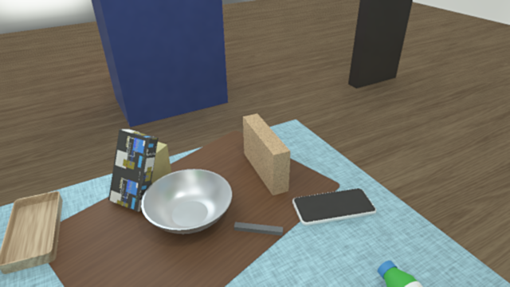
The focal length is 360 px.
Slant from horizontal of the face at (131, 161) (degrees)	62
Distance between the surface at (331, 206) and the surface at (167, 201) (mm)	337
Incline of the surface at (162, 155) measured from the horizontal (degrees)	89
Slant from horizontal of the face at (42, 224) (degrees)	0
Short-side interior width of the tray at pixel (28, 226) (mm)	81
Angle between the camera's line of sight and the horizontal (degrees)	34
